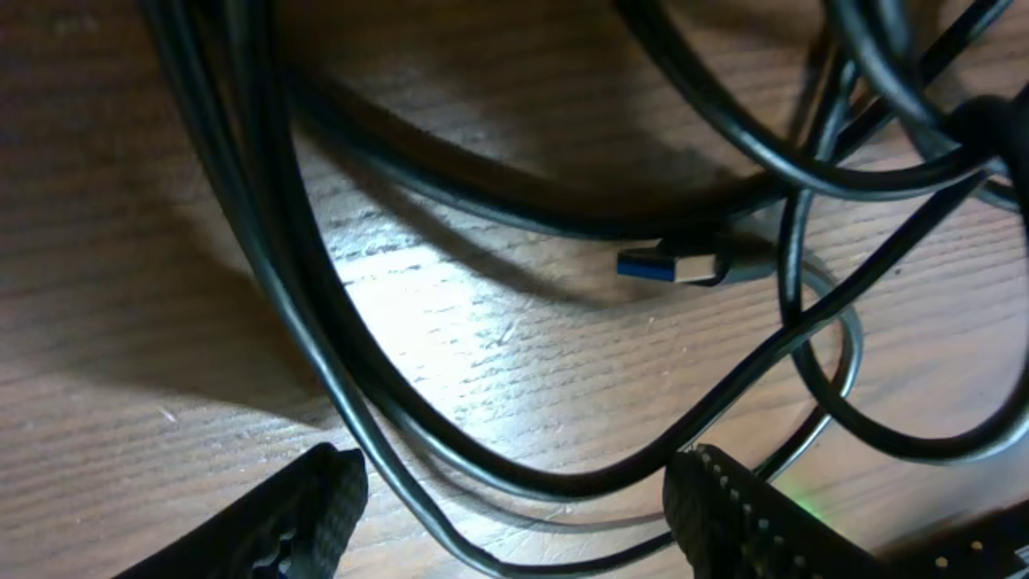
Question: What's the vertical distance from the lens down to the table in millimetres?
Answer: The camera is at 74 mm.

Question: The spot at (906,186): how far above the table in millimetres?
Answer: It's 21 mm up.

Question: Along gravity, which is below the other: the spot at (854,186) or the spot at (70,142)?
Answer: The spot at (70,142) is lower.

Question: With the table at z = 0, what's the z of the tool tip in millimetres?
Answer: The drop is 21 mm.

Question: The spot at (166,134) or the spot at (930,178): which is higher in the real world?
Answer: It's the spot at (930,178).

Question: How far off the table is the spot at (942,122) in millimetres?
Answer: It's 17 mm up.

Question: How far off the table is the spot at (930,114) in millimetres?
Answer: It's 16 mm up.

